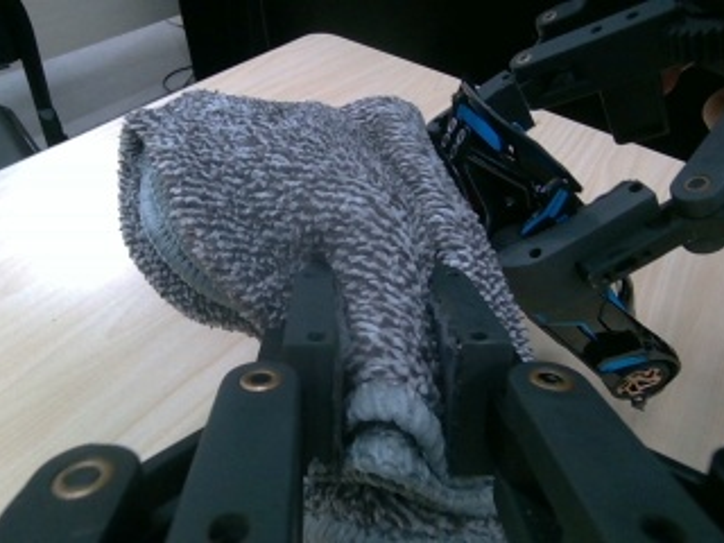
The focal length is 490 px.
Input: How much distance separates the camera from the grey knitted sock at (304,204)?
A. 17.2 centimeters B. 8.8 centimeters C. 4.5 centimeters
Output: B.
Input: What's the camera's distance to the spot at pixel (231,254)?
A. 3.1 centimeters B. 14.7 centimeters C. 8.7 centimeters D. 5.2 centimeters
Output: C.
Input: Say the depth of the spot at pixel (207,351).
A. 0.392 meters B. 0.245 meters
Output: B.
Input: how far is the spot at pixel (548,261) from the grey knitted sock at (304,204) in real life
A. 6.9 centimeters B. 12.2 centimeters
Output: A.
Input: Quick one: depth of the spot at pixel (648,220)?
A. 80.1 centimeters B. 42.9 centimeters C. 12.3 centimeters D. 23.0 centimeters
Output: C.
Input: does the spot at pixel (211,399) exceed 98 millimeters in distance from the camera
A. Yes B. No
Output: A.
